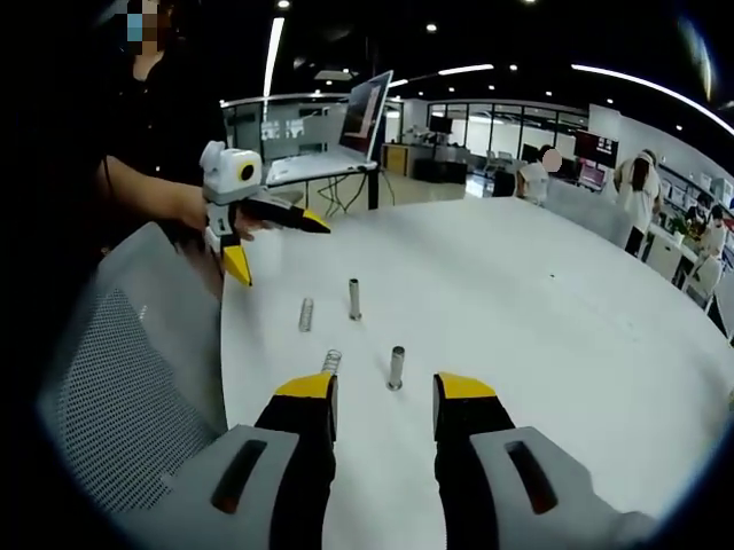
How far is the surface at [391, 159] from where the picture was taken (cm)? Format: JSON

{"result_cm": 492.7}

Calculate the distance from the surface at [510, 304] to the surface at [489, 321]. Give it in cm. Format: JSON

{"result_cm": 6.8}

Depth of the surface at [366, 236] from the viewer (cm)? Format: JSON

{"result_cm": 54.8}

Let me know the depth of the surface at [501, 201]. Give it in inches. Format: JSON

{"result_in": 37.6}

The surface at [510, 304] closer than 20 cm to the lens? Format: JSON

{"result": false}

